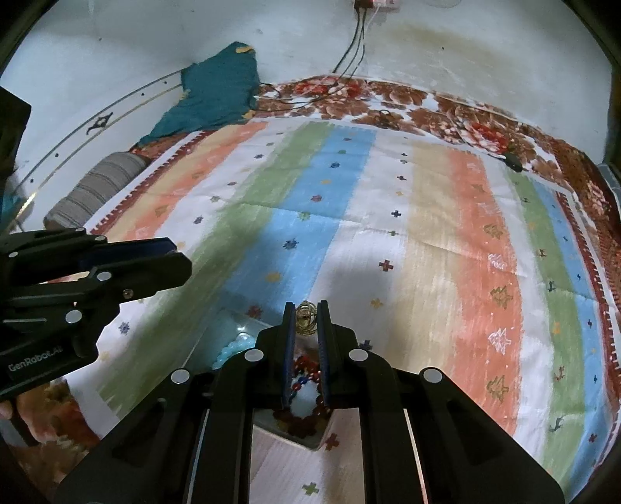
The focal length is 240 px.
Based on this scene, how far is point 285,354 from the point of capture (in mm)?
81

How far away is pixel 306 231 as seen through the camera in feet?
1.197

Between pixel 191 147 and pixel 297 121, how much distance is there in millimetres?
336

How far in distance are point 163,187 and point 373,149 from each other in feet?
1.716

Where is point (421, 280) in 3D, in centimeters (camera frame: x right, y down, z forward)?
(14.8, 3.7, 29.2)

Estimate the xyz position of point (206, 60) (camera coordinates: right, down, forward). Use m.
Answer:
(-0.508, -0.945, 0.801)

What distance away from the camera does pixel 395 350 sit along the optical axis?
0.240m

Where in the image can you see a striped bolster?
[92, 189]

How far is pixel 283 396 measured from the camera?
65 mm

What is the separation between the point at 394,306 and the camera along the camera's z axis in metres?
0.275

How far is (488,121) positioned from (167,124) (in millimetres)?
1168

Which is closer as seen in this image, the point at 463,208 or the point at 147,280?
the point at 147,280

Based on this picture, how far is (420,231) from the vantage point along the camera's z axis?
34.4cm

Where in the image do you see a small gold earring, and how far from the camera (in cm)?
(304, 318), 12.1 cm

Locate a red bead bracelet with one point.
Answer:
[306,378]

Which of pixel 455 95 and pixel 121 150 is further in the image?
pixel 121 150

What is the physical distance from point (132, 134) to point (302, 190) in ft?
2.965

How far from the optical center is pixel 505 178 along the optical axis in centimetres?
43.7

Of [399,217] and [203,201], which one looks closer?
[399,217]

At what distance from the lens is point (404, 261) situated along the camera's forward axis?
31.3cm
